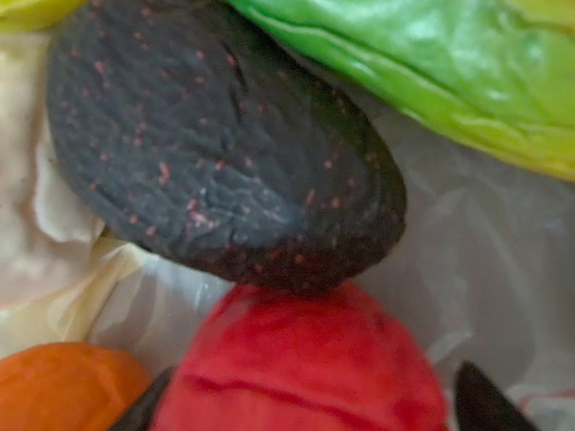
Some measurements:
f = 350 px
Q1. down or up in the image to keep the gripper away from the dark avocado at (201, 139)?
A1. Down

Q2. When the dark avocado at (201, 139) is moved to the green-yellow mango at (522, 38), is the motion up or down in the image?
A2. Up

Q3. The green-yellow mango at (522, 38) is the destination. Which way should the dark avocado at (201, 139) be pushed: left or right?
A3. Right

